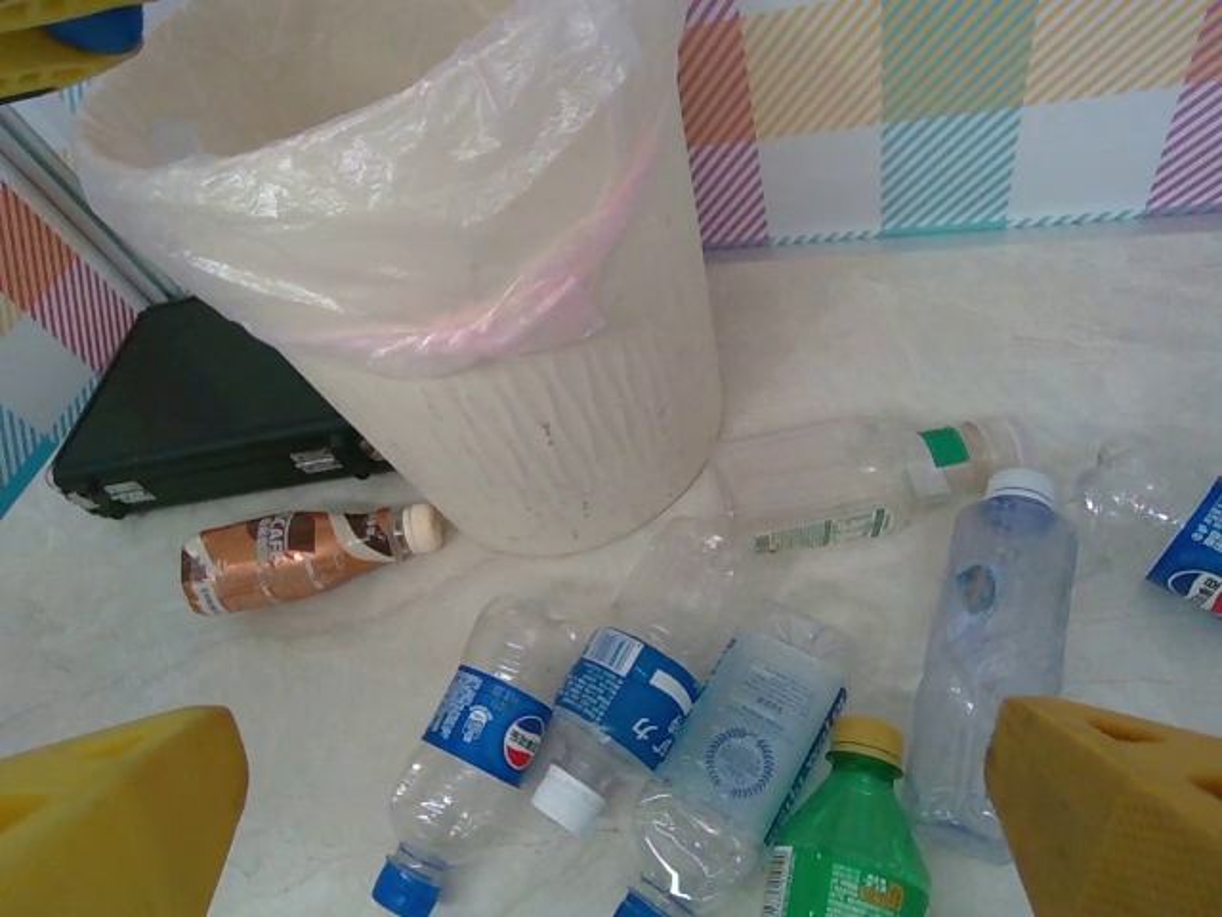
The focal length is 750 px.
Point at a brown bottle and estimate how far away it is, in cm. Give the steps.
Position in the image: (264, 562)
Edges: (183, 580), (440, 523)
Apparent size = sqrt((440 - 183)^2 + (580 - 523)^2) = 263 px
Physical size: about 16.6 cm
Depth = focal length * physical size / apparent size = 750 * 16.6 / 263 = 47.3 cm
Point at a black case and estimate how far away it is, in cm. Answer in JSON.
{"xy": [197, 415], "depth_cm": 57.0}
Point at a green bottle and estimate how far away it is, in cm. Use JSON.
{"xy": [846, 858], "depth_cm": 28.5}
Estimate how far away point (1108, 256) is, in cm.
49.7
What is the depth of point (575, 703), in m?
0.353
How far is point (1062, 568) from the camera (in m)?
0.344
